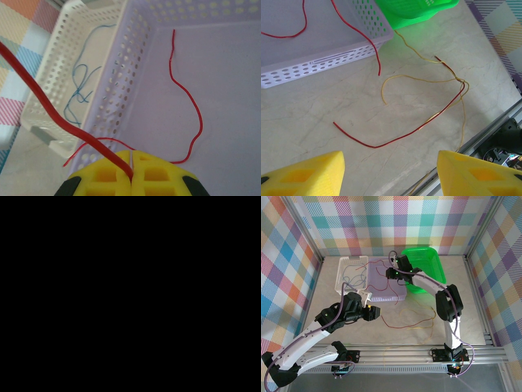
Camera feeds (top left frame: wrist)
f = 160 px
depth order the lavender tray seen at (x=228, y=61) vs the white tray seen at (x=49, y=61) - farther - the white tray
range to pixel (x=100, y=25) - 40.3 cm
measured distance the white tray seen at (x=49, y=61) to the lavender tray seen at (x=228, y=61) - 35.6 cm
far object pixel (x=215, y=31) vs pixel (x=57, y=167) - pixel (x=57, y=167)
